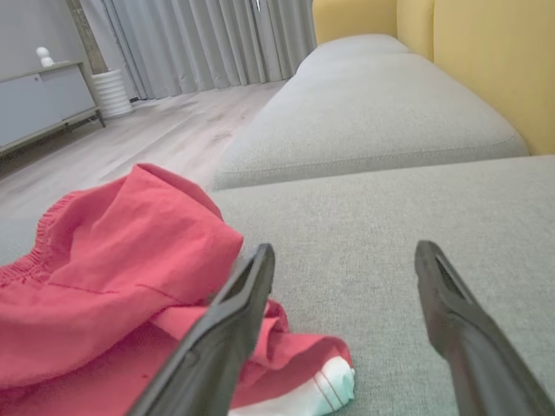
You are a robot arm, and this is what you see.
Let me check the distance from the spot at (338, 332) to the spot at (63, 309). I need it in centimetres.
14.8 cm.

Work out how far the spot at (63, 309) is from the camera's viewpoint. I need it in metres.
0.201 m.

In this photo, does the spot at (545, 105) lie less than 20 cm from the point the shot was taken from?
No.

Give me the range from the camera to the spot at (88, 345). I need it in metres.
0.193 m.

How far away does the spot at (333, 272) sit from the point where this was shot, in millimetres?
249 mm.

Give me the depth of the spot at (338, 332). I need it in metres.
0.202 m.

